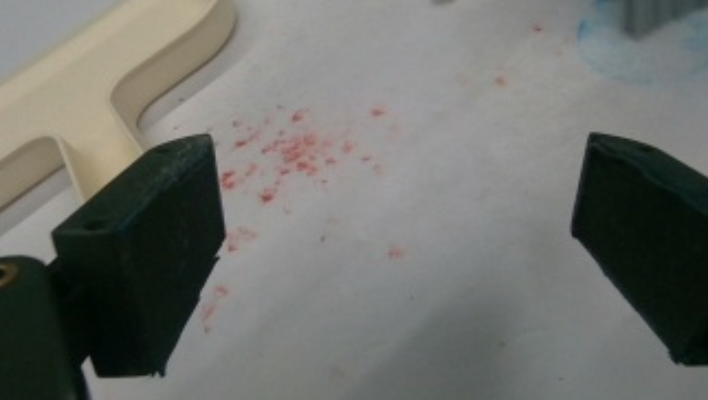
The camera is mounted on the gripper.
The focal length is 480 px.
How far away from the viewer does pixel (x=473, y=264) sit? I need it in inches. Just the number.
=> 5.4
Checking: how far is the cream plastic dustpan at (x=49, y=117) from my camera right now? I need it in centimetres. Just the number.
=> 23.4
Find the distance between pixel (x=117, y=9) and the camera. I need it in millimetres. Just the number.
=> 268
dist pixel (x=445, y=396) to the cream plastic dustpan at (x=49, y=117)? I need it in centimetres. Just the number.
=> 22.3
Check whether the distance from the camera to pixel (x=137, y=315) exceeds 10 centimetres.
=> No
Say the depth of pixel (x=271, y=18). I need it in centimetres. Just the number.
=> 22.9
